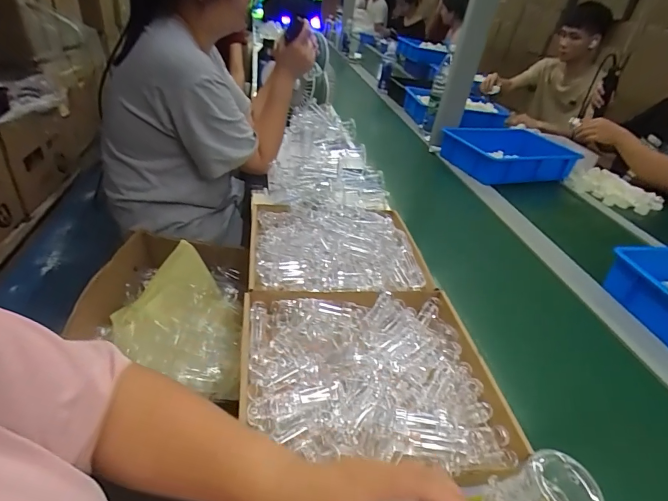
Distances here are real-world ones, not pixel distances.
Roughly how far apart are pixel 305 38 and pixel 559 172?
0.984 metres

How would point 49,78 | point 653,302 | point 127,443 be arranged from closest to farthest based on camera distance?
point 127,443
point 653,302
point 49,78

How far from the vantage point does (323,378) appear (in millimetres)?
456

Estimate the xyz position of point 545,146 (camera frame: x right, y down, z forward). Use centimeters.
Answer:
(77.4, -37.9, 141.7)

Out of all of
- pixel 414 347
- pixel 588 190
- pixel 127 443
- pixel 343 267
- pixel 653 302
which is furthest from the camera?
pixel 588 190

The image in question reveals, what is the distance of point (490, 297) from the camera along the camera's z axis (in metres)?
1.168

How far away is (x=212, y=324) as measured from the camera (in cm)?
87.5

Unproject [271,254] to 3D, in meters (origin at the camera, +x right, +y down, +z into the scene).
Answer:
(-0.108, 0.006, 0.666)

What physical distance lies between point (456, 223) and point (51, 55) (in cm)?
239.5

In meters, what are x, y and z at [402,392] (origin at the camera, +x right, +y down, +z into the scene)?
(0.084, 0.176, 0.478)

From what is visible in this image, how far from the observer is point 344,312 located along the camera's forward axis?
0.554 meters

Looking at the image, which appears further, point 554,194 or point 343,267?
point 554,194

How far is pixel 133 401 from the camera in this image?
1.072 ft

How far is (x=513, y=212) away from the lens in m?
1.032

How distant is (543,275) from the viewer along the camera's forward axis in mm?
1009

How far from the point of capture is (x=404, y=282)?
66.2 cm

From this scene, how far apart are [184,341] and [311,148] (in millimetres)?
615

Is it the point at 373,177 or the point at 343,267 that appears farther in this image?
the point at 373,177

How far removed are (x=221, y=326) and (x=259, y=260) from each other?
0.921 feet

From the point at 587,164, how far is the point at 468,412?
4.470 ft

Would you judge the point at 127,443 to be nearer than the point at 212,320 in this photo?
Yes

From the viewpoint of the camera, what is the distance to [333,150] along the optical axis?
45.42 inches

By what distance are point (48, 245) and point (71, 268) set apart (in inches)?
8.77
